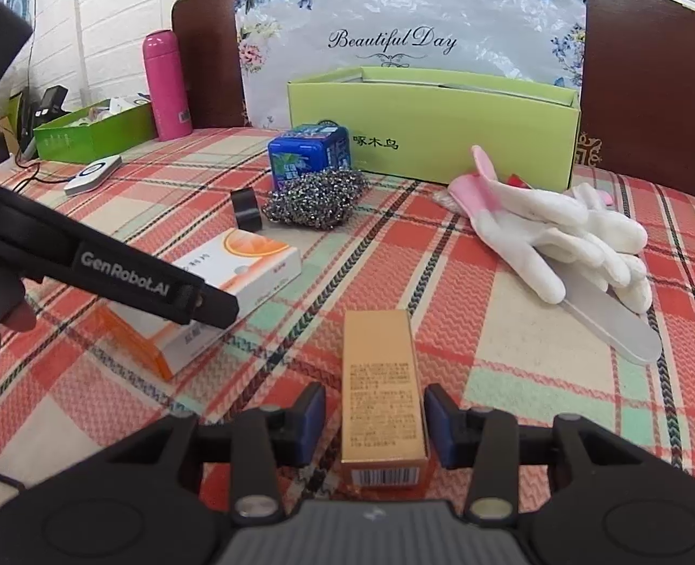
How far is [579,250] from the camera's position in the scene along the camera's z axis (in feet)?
0.634

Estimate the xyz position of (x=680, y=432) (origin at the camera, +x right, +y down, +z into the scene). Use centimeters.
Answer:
(16.3, 7.3, 13.5)

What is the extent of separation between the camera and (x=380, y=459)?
0.380 feet

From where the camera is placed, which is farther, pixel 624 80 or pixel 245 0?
pixel 245 0

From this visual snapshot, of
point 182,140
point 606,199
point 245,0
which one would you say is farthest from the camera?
point 182,140

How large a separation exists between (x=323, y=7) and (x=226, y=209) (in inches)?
12.85

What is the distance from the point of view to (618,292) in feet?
0.707

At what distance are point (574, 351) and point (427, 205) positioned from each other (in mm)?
177

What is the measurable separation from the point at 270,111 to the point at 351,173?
0.357 m

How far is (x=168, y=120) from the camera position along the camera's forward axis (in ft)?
1.945

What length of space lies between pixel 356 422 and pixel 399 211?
8.31 inches

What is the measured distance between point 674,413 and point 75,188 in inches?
24.41

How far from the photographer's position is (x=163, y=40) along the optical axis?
511 mm

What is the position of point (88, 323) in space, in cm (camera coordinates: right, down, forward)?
(-17.3, 2.6, 22.5)

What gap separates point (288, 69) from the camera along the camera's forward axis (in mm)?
519

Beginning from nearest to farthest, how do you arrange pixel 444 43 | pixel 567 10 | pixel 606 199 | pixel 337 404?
pixel 337 404, pixel 606 199, pixel 567 10, pixel 444 43

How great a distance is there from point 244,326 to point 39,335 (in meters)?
0.159

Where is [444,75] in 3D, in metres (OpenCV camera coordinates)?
(0.113, -0.250, 0.425)

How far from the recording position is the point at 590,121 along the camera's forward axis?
38.7 cm

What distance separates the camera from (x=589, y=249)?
0.188 meters

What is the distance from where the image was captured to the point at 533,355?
0.622 ft

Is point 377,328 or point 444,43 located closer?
point 377,328

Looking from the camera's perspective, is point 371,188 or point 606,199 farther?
point 371,188
